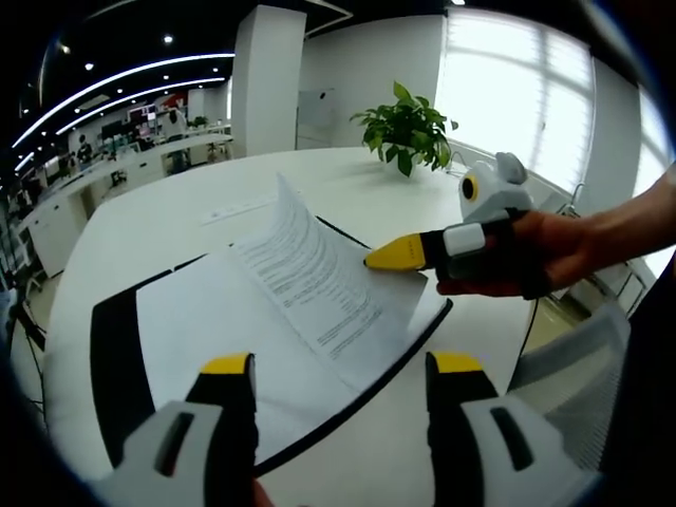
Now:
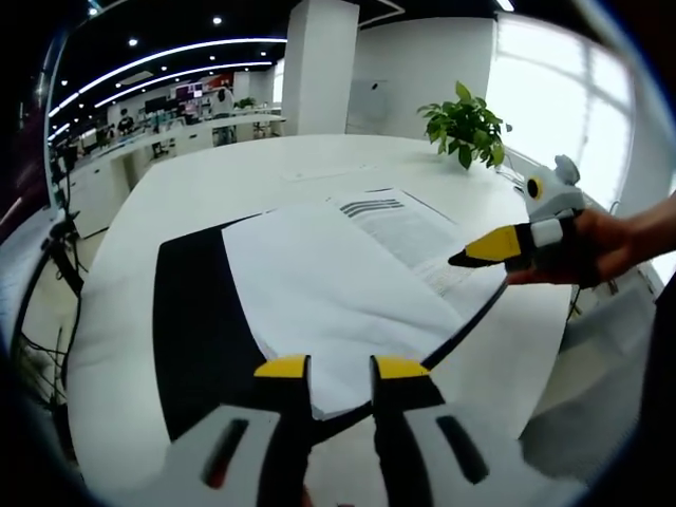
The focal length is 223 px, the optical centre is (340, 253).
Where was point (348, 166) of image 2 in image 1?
[269, 194]
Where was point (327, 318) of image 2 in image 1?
hidden
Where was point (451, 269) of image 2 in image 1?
[352, 324]
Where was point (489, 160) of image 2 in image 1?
[434, 161]
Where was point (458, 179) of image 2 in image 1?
[400, 187]
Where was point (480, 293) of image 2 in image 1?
[386, 351]
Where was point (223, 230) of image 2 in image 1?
[137, 292]
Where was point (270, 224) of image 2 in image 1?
[174, 283]
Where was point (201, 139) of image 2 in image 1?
[152, 168]
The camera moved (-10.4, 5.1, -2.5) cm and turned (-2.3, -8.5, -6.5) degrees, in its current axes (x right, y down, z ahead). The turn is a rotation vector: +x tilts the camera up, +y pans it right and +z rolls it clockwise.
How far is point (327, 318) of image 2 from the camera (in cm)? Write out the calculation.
Same point in image 1: hidden, so can't triangulate
Estimated depth ≈ 20.2 cm
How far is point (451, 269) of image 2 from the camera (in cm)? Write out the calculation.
Same point in image 1: (352, 324)
Lens distortion: too large to triangulate
Estimated depth ≈ 26.3 cm
